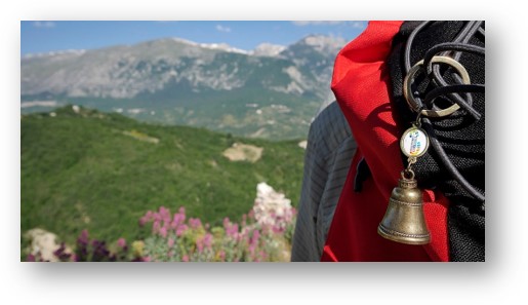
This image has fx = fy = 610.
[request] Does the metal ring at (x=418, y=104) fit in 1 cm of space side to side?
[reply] no
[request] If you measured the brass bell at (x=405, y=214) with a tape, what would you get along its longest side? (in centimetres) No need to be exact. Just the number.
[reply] 4
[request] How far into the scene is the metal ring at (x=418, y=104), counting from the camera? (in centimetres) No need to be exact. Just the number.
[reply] 30
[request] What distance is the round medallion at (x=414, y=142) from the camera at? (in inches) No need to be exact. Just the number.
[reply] 11
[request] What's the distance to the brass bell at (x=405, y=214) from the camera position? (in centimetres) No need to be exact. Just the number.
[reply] 29
